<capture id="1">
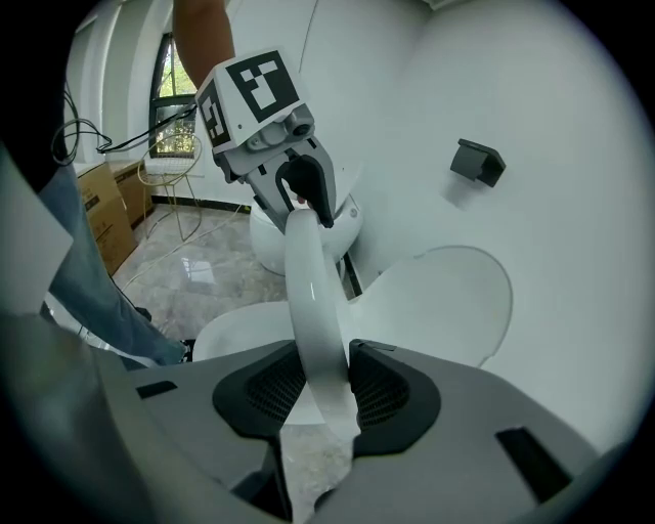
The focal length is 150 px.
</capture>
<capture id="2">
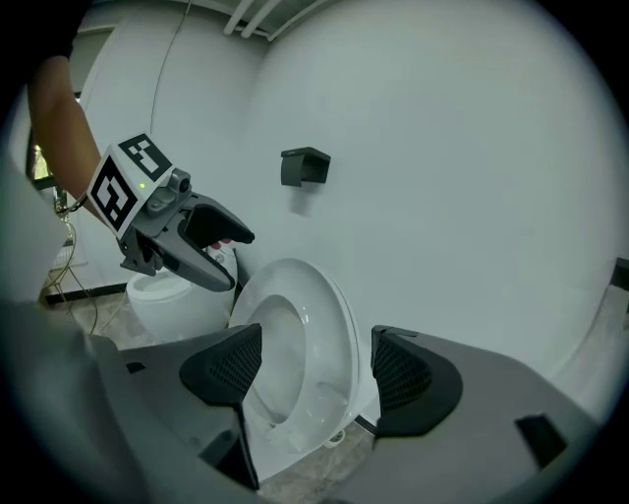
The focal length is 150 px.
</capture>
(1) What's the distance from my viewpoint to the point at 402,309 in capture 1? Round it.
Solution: 38 cm
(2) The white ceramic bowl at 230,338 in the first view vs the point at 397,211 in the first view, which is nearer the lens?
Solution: the white ceramic bowl at 230,338 in the first view
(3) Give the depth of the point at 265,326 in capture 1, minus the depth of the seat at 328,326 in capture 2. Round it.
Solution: 26 cm
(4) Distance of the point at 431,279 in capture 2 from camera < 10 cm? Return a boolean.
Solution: false
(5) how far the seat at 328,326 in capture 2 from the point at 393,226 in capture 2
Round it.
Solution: 31 cm
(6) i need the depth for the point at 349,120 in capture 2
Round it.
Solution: 39 cm
